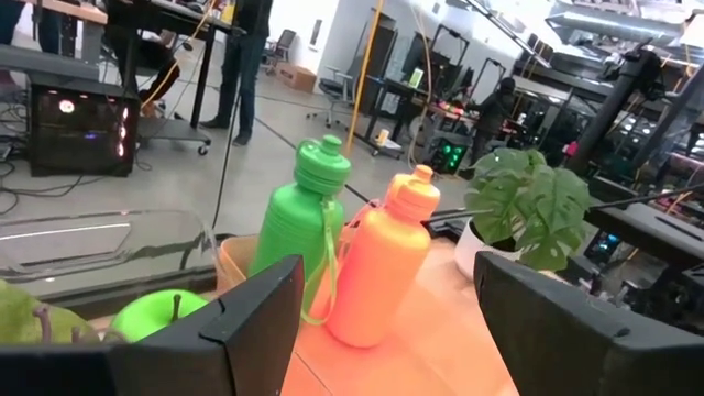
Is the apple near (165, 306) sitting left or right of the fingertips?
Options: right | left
left
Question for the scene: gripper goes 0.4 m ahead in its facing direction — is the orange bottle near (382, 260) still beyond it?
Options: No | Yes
No
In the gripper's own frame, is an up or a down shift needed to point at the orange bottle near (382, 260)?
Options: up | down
down
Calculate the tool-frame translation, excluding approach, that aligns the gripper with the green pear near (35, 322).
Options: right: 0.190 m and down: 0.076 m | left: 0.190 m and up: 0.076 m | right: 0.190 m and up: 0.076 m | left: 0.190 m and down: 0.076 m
left: 0.190 m and down: 0.076 m
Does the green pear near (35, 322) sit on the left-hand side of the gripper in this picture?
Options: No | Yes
Yes
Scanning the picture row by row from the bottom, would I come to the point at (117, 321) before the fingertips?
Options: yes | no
yes
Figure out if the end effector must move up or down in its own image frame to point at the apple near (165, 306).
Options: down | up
down
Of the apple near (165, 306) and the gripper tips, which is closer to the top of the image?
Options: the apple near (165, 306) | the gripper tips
the gripper tips
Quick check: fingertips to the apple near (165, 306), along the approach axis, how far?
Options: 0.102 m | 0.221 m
0.102 m
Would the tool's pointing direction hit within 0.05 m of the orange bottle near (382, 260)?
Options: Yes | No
No
